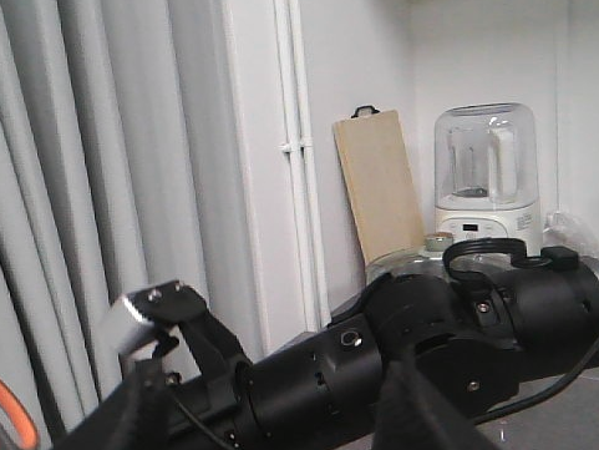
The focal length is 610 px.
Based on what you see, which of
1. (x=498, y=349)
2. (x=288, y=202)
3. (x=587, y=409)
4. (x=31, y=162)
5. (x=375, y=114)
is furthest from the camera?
(x=375, y=114)

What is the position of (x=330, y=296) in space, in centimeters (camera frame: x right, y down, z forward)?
(6.3, 14.5, 125.5)

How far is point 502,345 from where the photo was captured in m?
0.283

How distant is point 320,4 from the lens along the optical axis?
1242mm

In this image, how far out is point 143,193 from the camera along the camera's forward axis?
0.885 m

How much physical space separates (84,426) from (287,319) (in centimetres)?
107.4

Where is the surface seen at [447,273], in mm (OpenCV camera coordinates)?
(78, 25, 326)

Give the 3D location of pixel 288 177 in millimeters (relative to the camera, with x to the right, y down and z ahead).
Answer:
(-21, -89, 1154)

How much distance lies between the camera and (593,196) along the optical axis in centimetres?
147.7

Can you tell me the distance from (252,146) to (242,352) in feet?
2.555

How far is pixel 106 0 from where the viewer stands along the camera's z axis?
823mm

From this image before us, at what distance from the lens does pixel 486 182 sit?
136.2cm

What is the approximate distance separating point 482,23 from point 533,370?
4.617ft

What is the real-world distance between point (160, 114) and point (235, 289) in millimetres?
323

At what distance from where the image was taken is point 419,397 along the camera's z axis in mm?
98

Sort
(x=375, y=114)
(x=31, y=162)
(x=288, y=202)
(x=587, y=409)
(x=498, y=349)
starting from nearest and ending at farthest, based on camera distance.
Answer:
(x=498, y=349) → (x=31, y=162) → (x=587, y=409) → (x=288, y=202) → (x=375, y=114)

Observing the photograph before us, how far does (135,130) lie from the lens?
34.24 inches

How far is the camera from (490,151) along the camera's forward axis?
1321mm

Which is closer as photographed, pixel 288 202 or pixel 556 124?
pixel 288 202

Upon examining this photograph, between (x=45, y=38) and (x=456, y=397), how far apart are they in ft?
2.155

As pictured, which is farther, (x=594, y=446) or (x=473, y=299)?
(x=594, y=446)

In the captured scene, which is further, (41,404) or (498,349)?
(41,404)

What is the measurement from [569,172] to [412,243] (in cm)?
41.3
